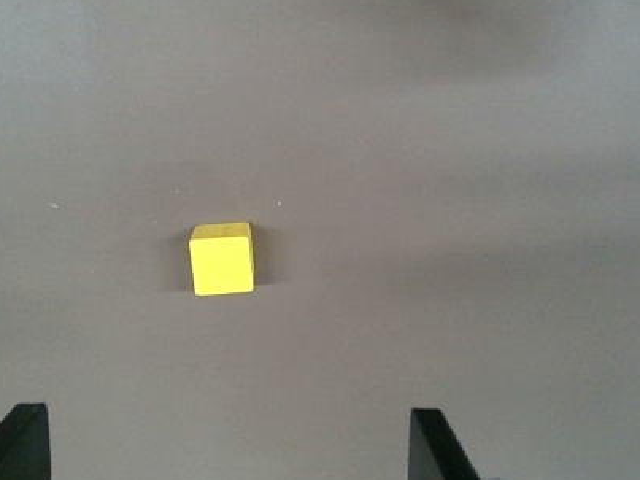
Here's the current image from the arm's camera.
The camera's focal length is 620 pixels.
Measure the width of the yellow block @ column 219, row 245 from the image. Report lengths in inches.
2.0 in

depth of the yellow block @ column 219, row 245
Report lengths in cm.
50.5 cm

